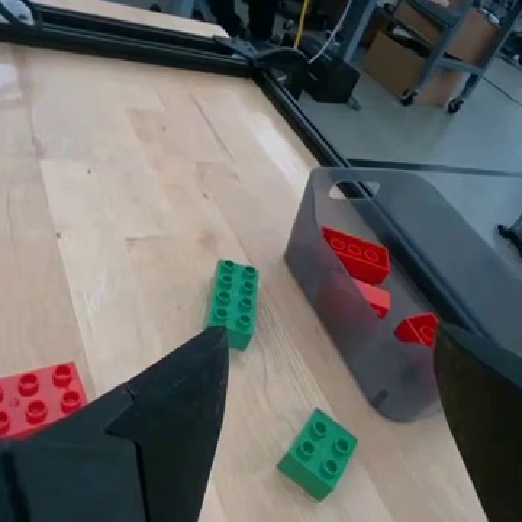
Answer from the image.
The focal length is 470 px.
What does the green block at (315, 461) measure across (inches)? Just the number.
1.2
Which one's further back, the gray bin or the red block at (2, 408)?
gray bin
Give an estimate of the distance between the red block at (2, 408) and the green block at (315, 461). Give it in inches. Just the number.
6.4
